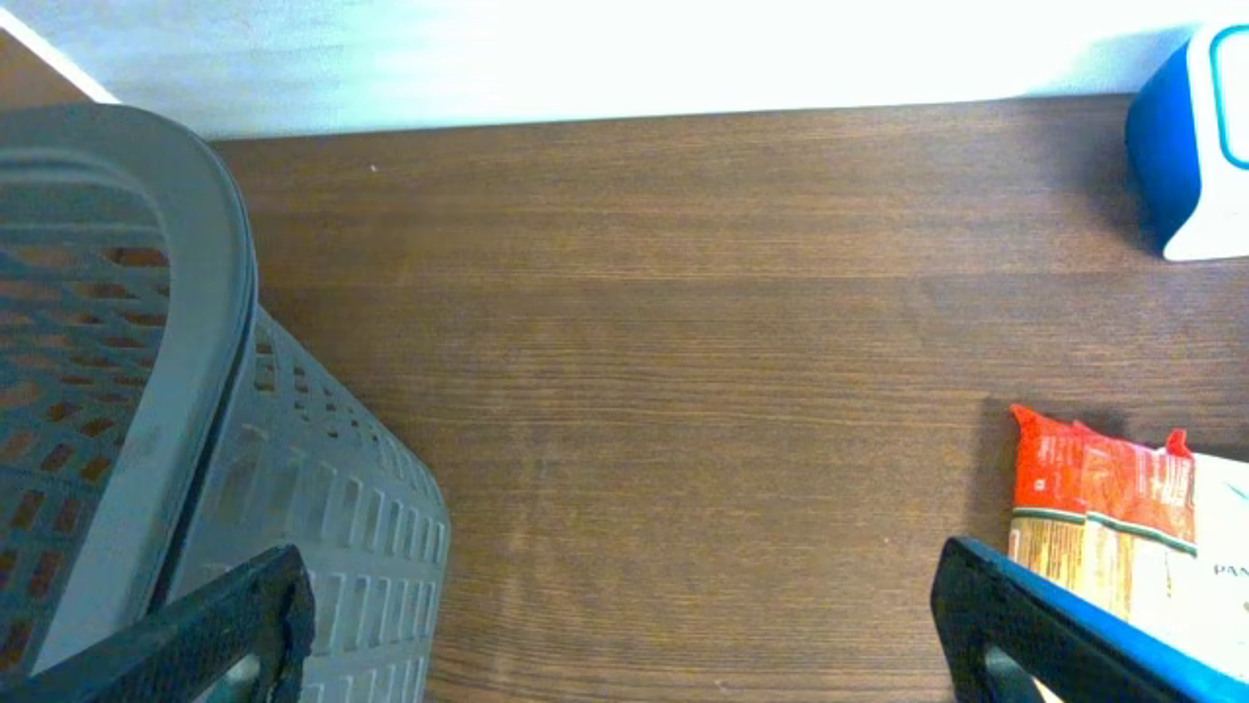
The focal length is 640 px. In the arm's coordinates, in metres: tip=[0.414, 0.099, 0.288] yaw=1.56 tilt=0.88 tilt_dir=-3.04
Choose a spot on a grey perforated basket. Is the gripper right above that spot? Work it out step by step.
Grey perforated basket: at (198, 452)
Going straight down, the gripper lands at: (691, 617)
Error right in the picture: about -0.099 m
Error up in the picture: about 0.029 m
Picture right, in the arm's axes = (cos(yaw), sin(yaw)) = (cos(1.56), sin(1.56)) = (0.011, 1.000)
Picture up, in the arm's axes = (-sin(yaw), cos(yaw)) = (-1.000, 0.011)
Move = error right * picture right + error up * picture up = -0.099 * (0.011, 1.000) + 0.029 * (-1.000, 0.011) = (-0.030, -0.099) m
Target = tip + move = (0.414, 0.099) + (-0.030, -0.099) = (0.384, 0.000) m
Length of the move = sqrt((-0.030)^2 + (-0.099)^2) = 0.103 m
Lined up (within 0.02 m)? 0.103 >= 0.02, so no
